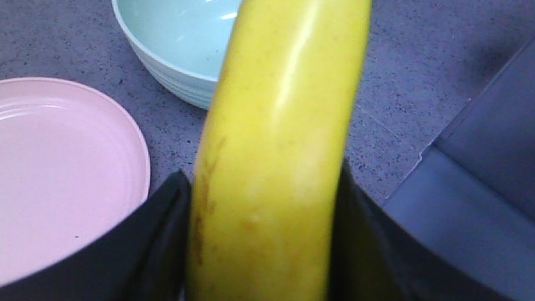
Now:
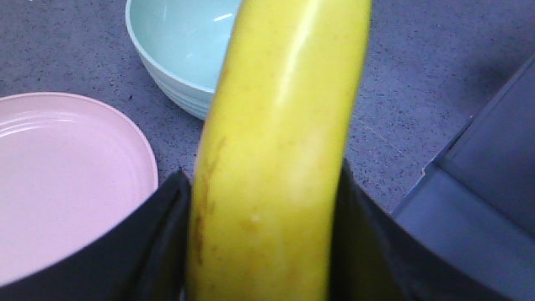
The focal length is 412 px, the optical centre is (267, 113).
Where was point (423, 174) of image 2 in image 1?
[420, 158]
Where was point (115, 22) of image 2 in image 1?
[103, 2]
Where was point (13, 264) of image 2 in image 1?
[3, 255]
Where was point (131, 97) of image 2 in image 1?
[121, 81]
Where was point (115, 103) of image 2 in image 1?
[105, 88]
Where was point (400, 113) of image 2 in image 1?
[398, 96]
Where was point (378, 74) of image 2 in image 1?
[376, 56]
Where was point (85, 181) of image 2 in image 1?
[75, 169]
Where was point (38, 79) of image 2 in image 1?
[24, 63]
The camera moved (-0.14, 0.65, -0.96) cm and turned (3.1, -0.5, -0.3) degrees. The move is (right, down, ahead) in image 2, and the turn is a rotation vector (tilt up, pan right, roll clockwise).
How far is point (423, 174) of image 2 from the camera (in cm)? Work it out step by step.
In image 1: (420, 158)
Lens distortion: small
Without the rotation = (420, 158) rotated by (-3.1, 0.5, 0.3) degrees = (425, 182)
Parallax in y = 182 - 174 = 8 px, too small to triangulate
Depth by eye: about 37.8 cm
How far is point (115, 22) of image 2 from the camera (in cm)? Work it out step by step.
In image 1: (103, 2)
Lens distortion: small
Without the rotation = (103, 2) rotated by (-3.1, 0.5, 0.3) degrees = (110, 25)
Parallax in x = 110 - 115 = -5 px, too small to triangulate
Depth by eye: about 46.4 cm
